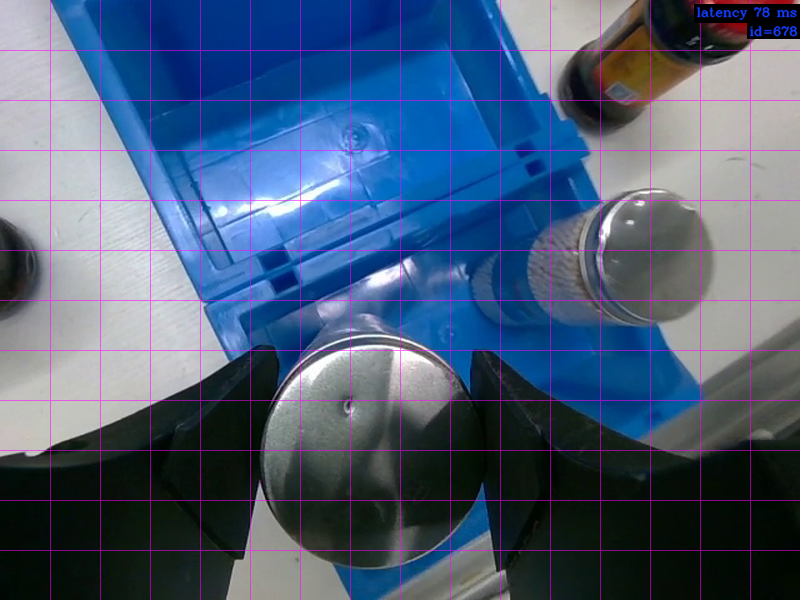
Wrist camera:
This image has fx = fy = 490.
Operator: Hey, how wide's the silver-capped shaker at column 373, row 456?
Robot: 5.6 cm
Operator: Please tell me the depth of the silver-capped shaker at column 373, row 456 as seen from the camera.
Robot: 12.1 cm
